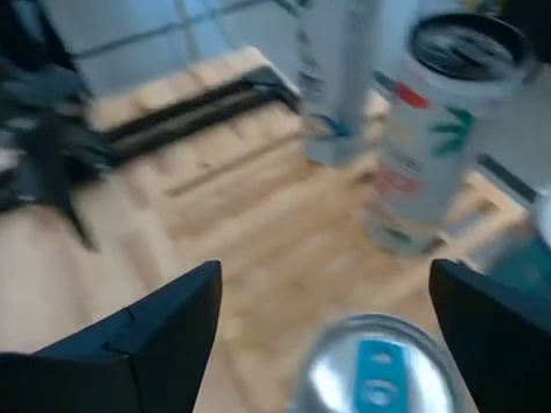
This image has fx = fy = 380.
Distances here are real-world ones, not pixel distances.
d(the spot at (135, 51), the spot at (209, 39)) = 17 inches
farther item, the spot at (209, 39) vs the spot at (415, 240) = The spot at (209, 39)
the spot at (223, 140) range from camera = 24 inches
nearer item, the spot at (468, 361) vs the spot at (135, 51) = The spot at (468, 361)
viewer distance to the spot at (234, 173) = 14 inches
